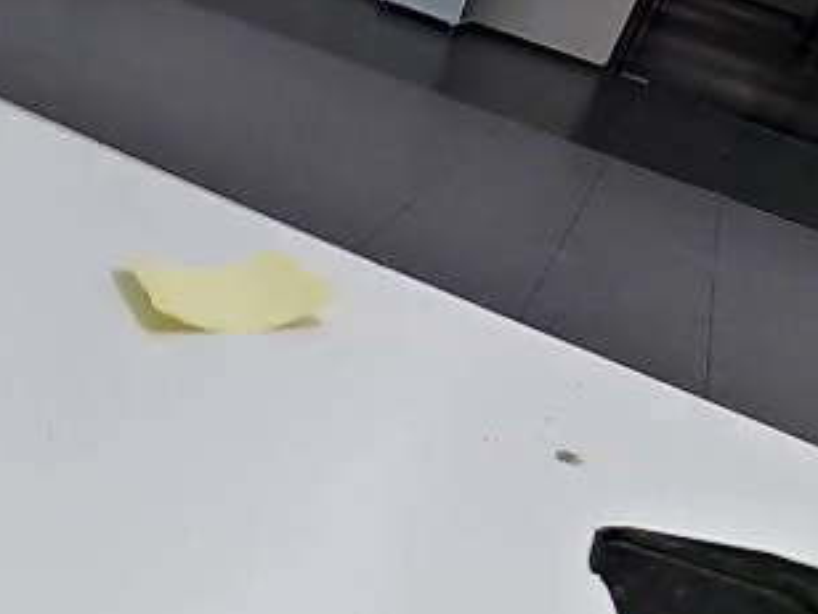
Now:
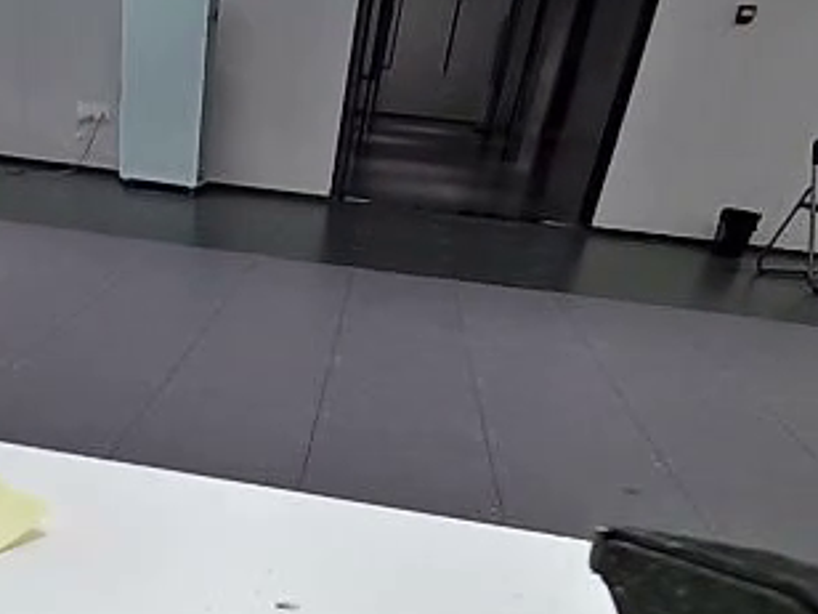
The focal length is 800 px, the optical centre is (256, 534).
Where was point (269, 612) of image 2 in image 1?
[544, 459]
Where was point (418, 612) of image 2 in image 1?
[711, 509]
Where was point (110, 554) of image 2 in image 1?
[389, 361]
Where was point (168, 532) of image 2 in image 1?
[448, 356]
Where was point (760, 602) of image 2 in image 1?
on the gripper
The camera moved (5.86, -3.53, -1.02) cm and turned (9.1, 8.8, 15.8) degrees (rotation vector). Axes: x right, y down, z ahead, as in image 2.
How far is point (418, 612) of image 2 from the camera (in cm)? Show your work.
Match in image 1: (711, 509)
Lens distortion: small
Without the rotation = (711, 509) rotated by (-9.1, -8.8, -15.8) degrees = (555, 534)
Shift in x = 555 - 418 = 137 px
Pixels from centre = 555 - 256 = 299 px
Depth = (focal length * move right - pixels from centre * move ahead) / shift = (800 * 5.86 - 299 * (-1.02)) / 137 = (4688 - (-304.98)) / 137 = 4992.98 / 137 = 36.4 cm
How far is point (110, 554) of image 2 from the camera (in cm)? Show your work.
Match in image 1: (389, 361)
Lens distortion: small
Without the rotation = (389, 361) rotated by (-9.1, -8.8, -15.8) degrees = (231, 478)
Shift in x = 231 - 110 = 121 px
Pixels from centre = 231 - 256 = -25 px
Depth = (focal length * move right - pixels from centre * move ahead) / shift = (800 * 5.86 - (-25) * (-1.02)) / 121 = (4688 - 25.5) / 121 = 4662.5 / 121 = 38.5 cm
